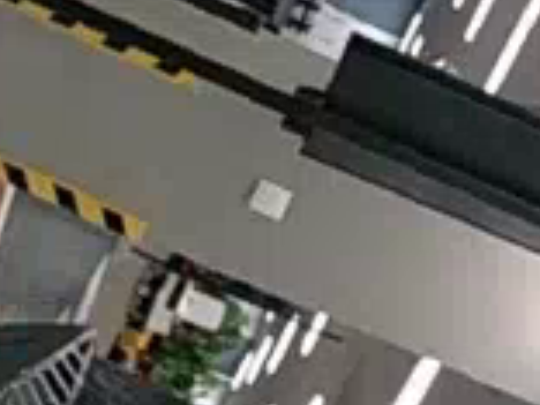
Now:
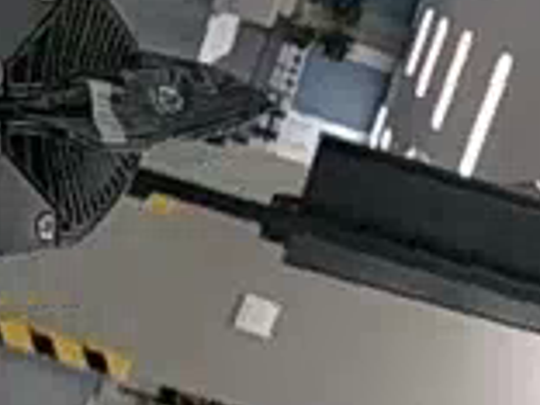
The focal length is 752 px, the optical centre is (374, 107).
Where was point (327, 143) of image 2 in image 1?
[356, 43]
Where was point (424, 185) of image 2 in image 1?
[448, 97]
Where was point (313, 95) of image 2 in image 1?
out of view
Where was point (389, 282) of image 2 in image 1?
[400, 185]
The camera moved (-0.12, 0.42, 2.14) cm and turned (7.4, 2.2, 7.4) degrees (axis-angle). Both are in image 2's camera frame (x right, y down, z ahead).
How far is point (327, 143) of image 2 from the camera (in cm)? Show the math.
In image 1: (356, 43)
Lens distortion: small
Without the rotation = (356, 43) rotated by (-7.4, -2.2, -7.4) degrees = (325, 145)
Shift in x = 325 − 327 = -2 px, too small to triangulate
Depth ≈ 177.6 cm
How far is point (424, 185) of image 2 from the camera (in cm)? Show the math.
In image 1: (448, 97)
Lens distortion: small
Without the rotation = (448, 97) rotated by (-7.4, -2.2, -7.4) degrees = (424, 186)
Shift in y = 186 − 185 = 1 px, too small to triangulate
Depth ≈ 178.4 cm
